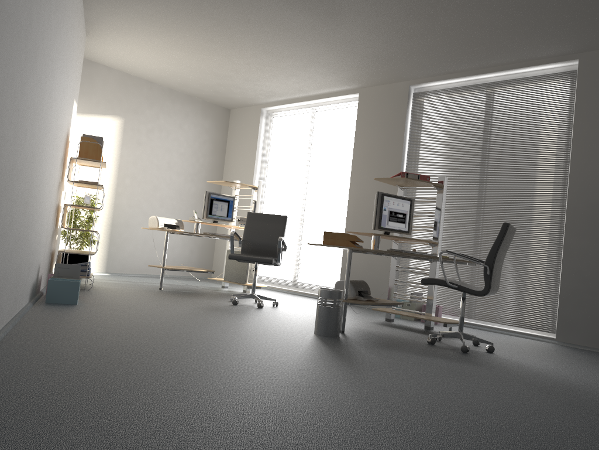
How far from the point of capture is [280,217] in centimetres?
609

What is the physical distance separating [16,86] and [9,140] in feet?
0.88

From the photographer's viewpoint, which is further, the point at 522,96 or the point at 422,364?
the point at 522,96

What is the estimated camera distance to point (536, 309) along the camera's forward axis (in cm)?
545

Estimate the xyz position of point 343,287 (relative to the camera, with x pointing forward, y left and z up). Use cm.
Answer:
(452, -38, -55)

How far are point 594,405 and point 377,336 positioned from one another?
1875mm

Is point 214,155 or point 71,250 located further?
point 214,155

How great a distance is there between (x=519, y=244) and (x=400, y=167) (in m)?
1.78

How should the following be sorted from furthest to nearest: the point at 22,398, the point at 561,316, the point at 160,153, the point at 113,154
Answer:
1. the point at 160,153
2. the point at 113,154
3. the point at 561,316
4. the point at 22,398

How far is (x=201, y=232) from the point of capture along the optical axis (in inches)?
347

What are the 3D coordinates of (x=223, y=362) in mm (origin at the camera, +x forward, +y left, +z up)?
(2857, 420, -759)

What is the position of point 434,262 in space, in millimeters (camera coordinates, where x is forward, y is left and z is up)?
(5275, -1377, -384)

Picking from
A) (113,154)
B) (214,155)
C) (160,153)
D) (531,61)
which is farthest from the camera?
(214,155)

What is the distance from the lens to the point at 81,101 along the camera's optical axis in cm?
722

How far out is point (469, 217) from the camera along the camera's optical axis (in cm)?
606

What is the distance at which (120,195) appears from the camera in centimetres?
772

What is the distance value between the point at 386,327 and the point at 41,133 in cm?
346

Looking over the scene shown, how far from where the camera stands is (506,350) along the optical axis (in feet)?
14.6

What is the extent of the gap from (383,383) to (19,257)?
240cm

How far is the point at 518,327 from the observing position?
5548 mm

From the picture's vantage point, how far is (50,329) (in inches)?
129

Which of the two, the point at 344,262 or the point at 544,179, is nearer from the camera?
the point at 544,179

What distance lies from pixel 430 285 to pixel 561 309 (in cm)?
133
